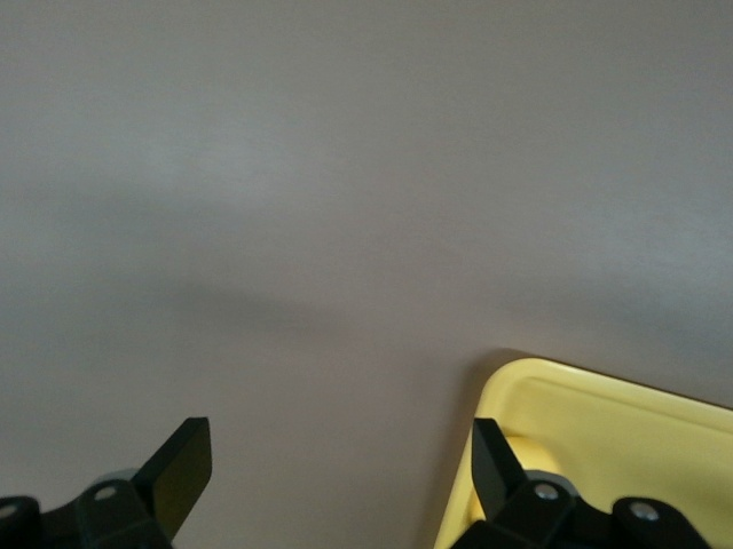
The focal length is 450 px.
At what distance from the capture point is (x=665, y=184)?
32.4 centimetres

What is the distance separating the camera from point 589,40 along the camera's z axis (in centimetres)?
32.2

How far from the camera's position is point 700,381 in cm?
33.6

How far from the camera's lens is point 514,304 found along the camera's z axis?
1.144 feet

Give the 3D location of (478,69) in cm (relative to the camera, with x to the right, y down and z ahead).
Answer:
(8.2, -16.0, 33.5)

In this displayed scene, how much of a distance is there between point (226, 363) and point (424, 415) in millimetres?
178

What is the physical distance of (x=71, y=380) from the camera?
41.7 cm

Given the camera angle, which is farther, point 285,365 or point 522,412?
point 285,365

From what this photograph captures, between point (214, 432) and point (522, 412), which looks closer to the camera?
point (522, 412)

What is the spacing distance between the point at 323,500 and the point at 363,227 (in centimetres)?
24.3

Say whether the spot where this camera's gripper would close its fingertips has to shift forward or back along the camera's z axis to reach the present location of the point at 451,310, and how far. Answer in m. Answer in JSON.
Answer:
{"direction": "forward", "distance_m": 0.193}

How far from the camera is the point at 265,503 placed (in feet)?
1.312

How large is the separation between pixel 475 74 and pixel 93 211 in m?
0.348

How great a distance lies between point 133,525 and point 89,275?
38.2 centimetres

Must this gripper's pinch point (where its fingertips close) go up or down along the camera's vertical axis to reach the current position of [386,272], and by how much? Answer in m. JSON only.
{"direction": "up", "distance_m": 0.068}

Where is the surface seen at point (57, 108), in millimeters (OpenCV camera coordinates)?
(-277, -152, 390)

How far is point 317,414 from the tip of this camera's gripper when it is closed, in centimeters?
22.9

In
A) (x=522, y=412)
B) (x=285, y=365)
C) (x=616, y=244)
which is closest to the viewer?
(x=616, y=244)

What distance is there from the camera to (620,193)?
0.329m

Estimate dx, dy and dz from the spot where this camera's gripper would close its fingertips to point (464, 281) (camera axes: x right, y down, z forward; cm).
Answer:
(8.5, -6.0, 18.9)

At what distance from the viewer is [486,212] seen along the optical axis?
13.58 inches

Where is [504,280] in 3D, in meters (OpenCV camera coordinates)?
(0.105, 0.001, 0.348)

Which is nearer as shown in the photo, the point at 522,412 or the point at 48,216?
the point at 522,412

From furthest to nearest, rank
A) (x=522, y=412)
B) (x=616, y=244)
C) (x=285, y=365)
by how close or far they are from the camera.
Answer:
(x=285, y=365) → (x=522, y=412) → (x=616, y=244)

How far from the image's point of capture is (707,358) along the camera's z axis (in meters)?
0.334

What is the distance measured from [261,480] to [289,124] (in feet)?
1.026

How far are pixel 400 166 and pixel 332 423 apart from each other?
224 mm
